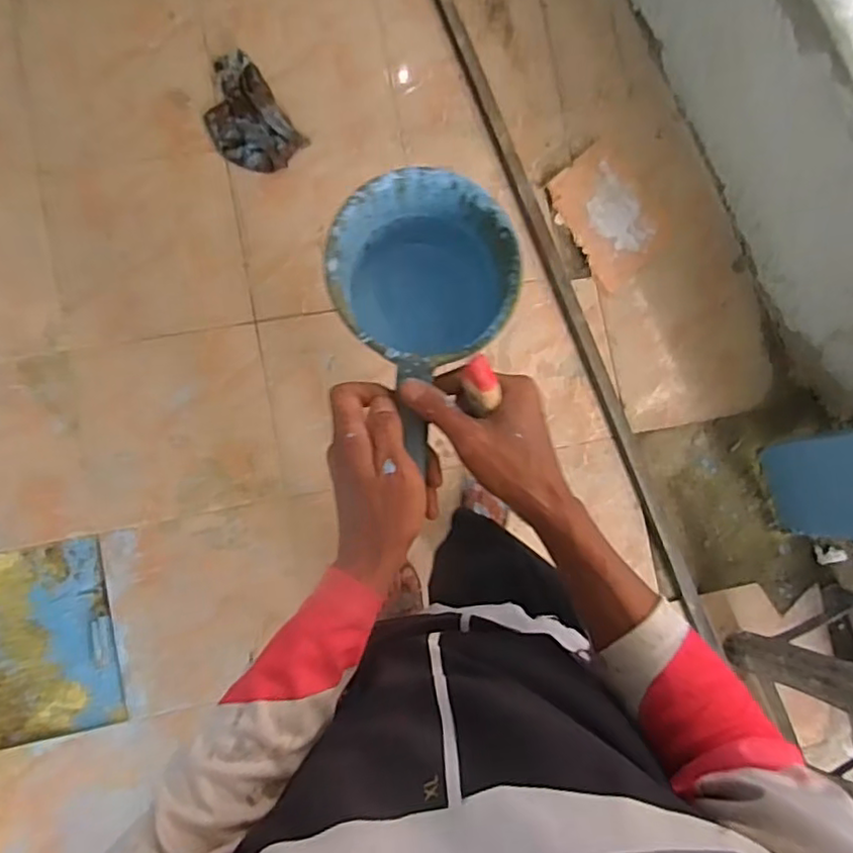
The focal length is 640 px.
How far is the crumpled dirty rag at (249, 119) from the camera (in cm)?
146.1
